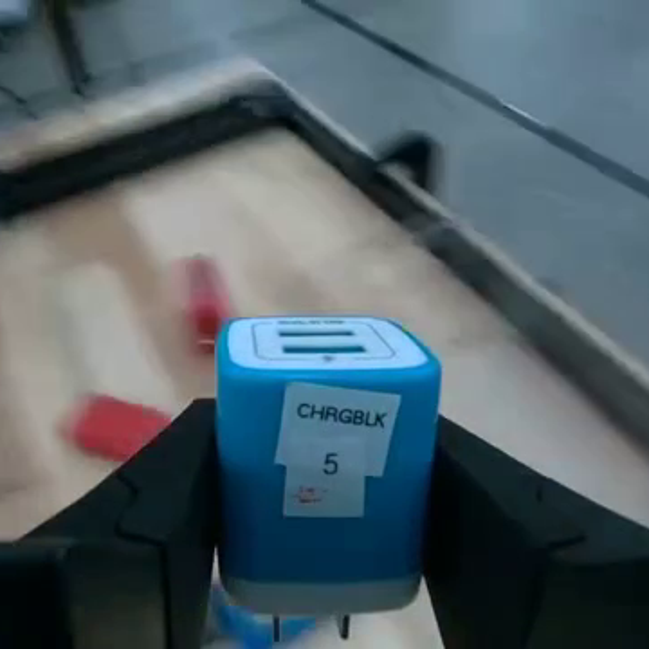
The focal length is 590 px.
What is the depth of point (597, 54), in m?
2.59
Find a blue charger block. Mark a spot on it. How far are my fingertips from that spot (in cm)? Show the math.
Where the fingertips would meet: pixel (316, 427), depth ≈ 10.9 cm
Blue charger block: pixel (327, 379), depth ≈ 7.8 cm
Forward = object depth - fingertip depth = 7.8 - 10.9 = -3.1 cm
Right of the fingertips ≈ -0.2 cm
Down from the fingertips ≈ -1.2 cm
Straight-line distance = sqrt(forward^2 + right^2 + down^2) = sqrt((-3.1)^2 + (-0.2)^2 + (-1.2)^2) = 3.3 cm
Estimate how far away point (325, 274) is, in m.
0.47
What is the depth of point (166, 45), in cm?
297.4
